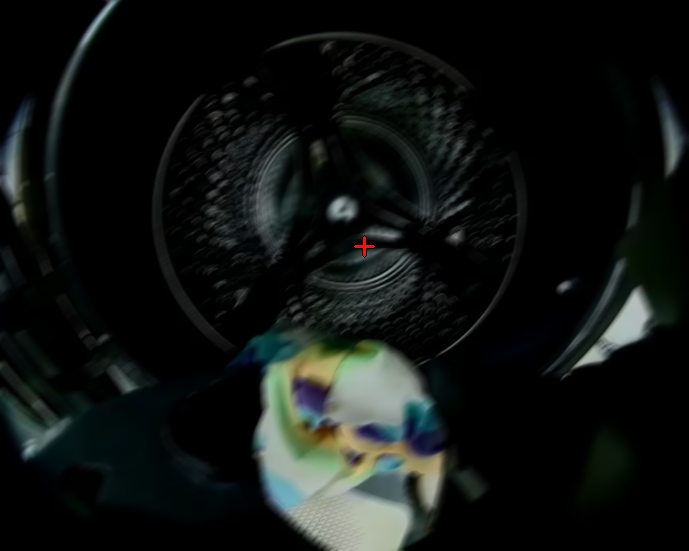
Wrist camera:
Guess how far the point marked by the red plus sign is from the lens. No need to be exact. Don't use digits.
four hundred eighty-six millimetres
